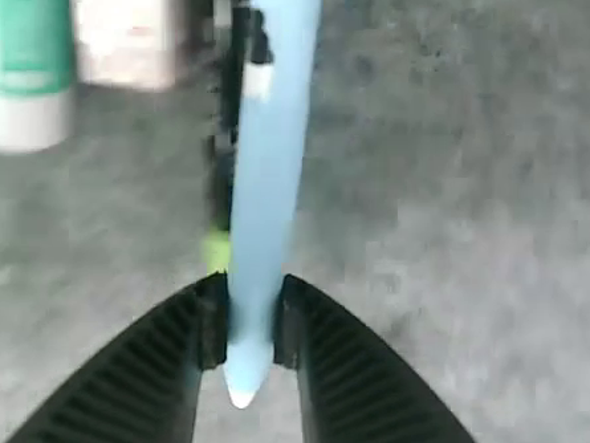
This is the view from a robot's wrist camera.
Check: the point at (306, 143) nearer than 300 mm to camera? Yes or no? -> Yes.
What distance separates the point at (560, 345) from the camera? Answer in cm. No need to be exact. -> 15 cm.
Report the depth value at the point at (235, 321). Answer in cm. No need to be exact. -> 13 cm.
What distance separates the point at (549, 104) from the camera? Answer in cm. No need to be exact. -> 12 cm.
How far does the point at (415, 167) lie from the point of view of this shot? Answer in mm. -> 132 mm.
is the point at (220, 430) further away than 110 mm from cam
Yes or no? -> Yes.
